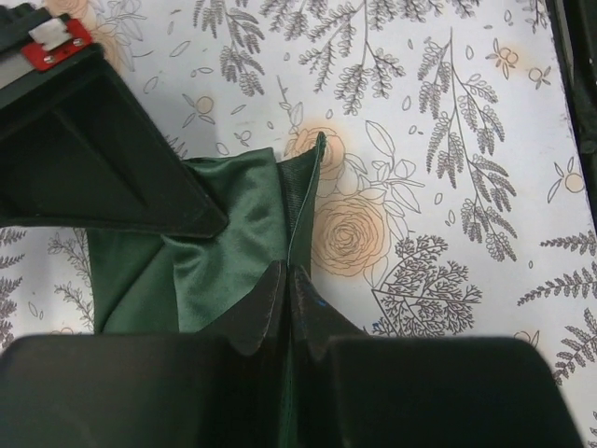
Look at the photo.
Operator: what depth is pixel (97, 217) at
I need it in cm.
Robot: 14 cm.
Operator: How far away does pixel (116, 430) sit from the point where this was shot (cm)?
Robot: 3 cm.
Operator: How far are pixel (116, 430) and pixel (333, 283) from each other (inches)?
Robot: 6 in.
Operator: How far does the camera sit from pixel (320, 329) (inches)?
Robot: 3 in.
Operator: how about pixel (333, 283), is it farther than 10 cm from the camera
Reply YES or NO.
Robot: YES.
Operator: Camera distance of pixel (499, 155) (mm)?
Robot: 165 mm.
